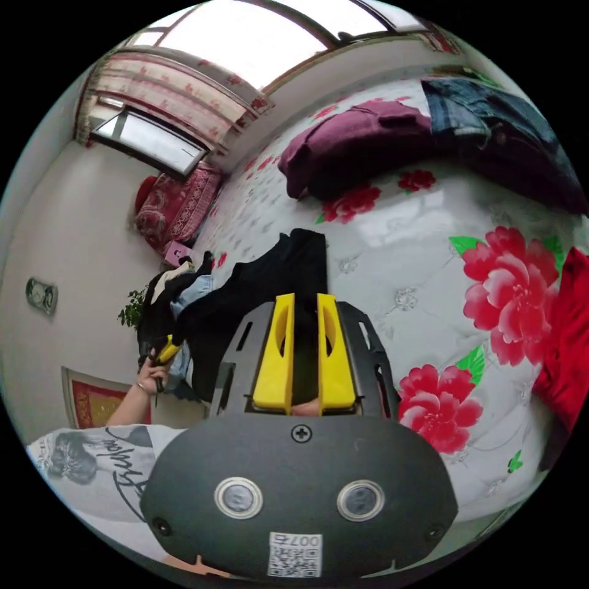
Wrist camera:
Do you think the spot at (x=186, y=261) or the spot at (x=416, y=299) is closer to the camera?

The spot at (x=416, y=299) is nearer.

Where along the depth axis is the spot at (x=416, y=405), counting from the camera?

That's 7.6 inches.

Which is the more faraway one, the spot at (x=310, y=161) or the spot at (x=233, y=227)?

The spot at (x=233, y=227) lies farther out.

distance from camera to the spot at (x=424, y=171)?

Approximately 11.1 inches.

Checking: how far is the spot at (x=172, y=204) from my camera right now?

About 58.9 inches from the camera.

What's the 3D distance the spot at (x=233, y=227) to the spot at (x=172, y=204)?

Straight line: 52.8 inches.

